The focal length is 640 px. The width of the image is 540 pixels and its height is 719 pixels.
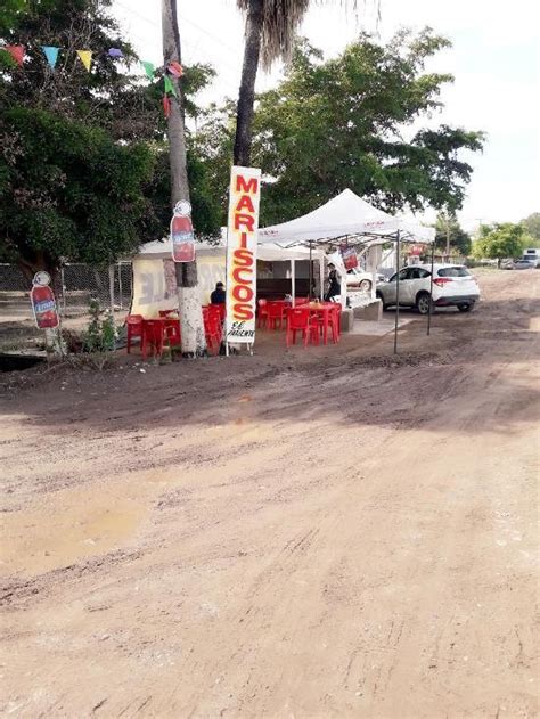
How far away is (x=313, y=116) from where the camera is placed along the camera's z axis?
64.2 ft

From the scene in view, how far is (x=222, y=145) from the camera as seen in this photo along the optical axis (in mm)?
19719

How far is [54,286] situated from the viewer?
40.0 ft

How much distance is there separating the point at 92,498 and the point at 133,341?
964cm

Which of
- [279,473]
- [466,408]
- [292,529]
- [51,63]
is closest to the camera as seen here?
[292,529]

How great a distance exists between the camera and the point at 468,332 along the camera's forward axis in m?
15.7

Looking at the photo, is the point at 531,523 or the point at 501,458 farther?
the point at 501,458

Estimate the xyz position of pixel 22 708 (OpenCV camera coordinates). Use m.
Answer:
(-1.07, 1.51, 2.79)

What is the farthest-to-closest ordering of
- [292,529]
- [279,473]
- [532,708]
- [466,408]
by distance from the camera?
[466,408] → [279,473] → [292,529] → [532,708]

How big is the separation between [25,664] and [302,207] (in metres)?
19.7

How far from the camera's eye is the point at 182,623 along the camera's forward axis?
3.38 meters

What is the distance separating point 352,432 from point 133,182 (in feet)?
18.7

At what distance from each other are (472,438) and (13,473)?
14.6ft

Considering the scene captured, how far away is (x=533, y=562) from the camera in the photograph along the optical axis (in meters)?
3.98

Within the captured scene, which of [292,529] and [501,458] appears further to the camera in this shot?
[501,458]

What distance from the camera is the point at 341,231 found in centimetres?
1335

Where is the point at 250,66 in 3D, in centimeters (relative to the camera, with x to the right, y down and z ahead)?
(-37, -543, 1196)

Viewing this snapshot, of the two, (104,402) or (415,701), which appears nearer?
(415,701)

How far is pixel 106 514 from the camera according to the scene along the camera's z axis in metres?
4.85

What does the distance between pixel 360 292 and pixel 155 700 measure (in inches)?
605

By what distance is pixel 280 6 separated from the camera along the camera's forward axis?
12062mm

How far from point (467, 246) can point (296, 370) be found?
2941 inches

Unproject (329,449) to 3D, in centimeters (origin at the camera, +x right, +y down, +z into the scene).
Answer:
(59, 89, 634)
